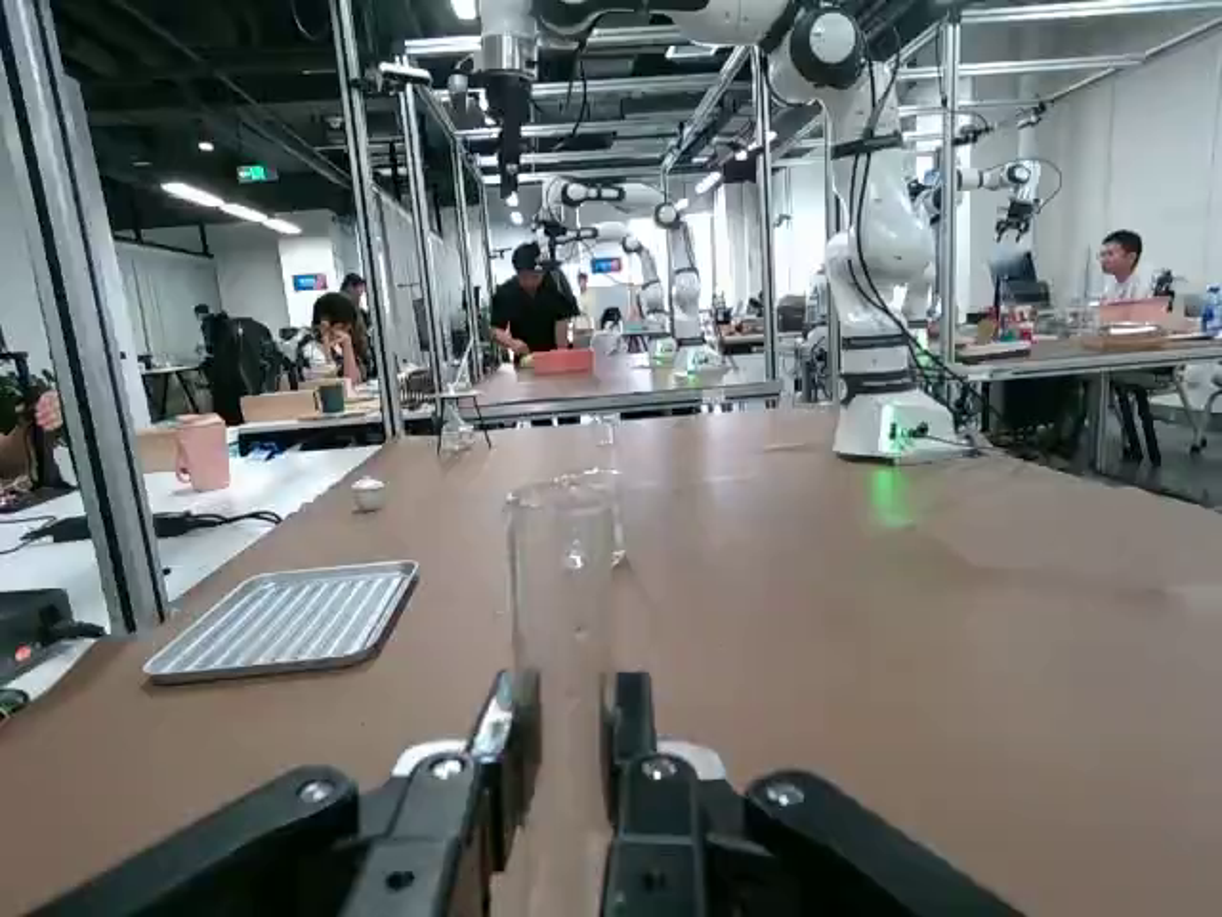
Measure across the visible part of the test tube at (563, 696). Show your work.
True size: about 1.6 cm
Endpoints: (518, 696), (610, 696)
Size in the image = 610 - 518 = 92 px
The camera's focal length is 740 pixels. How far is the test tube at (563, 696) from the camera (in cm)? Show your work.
Distance from the camera = focal length * true size / size in the image = 740 * 1.6 / 92 = 12.9 cm
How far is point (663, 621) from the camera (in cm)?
67.1
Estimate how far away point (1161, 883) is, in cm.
34.2
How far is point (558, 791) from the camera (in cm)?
13.1
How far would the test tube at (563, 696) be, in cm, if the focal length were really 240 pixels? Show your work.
Distance from the camera = focal length * true size / size in the image = 240 * 1.6 / 92 = 4.2 cm
